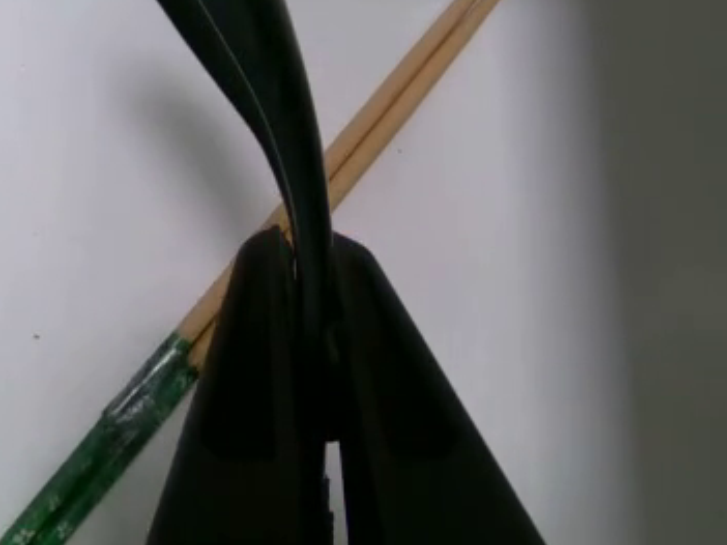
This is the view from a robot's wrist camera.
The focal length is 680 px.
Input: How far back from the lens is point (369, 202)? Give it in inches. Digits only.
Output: 7.8
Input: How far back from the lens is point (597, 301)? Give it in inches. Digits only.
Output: 8.5
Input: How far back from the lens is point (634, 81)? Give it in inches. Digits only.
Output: 8.9
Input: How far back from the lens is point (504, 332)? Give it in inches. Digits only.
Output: 8.1
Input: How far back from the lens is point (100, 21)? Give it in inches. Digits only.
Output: 7.1
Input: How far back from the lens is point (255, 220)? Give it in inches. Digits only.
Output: 7.4
